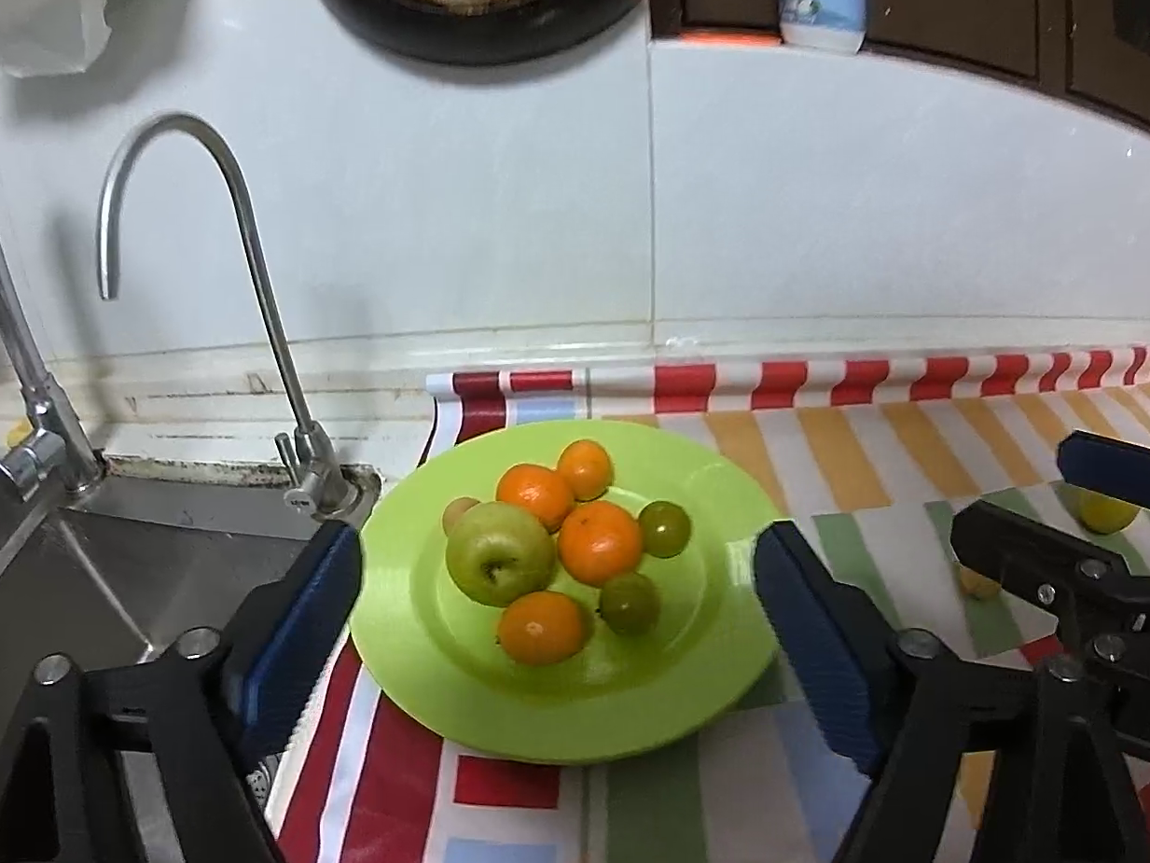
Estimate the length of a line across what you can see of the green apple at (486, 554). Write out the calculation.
Actual span ≈ 5.0 cm
Opposite edges: (445, 557), (555, 551)
Apparent span = √((555 - 445)² + (557 - 551)²) = 110 px
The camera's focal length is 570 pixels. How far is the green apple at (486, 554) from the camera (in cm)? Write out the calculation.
Depth = focal length · actual span / apparent span = 570 · 5.0 / 110 = 25.9 cm
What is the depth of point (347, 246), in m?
0.369
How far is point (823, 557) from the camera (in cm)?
27.1
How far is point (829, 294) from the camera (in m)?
0.373
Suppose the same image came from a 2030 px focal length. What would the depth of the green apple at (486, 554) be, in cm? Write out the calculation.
Depth = focal length · actual span / apparent span = 2030 · 5.0 / 110 = 92.3 cm
